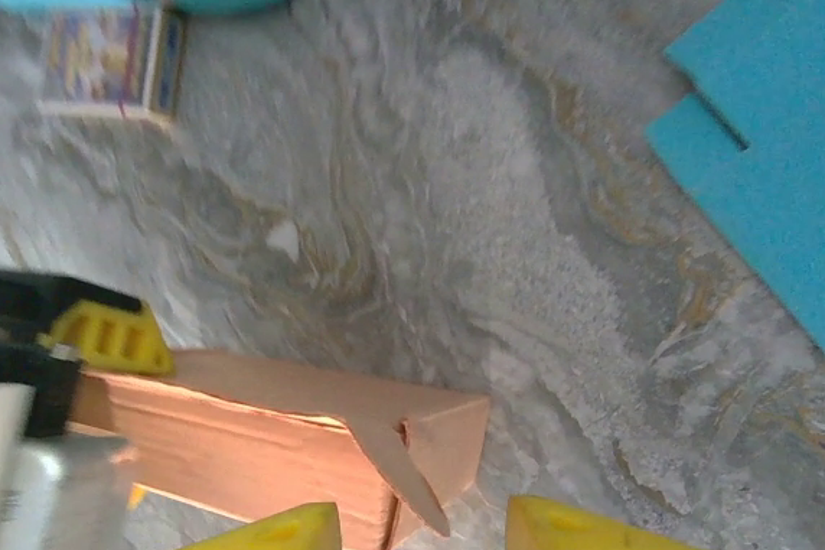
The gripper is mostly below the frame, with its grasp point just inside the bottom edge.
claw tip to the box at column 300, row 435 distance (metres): 0.085
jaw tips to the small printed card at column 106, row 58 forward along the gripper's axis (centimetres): 27.8
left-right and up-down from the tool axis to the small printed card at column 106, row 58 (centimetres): left by 17.6; up by 6.7
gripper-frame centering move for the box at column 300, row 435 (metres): left by 0.036; down by 0.034
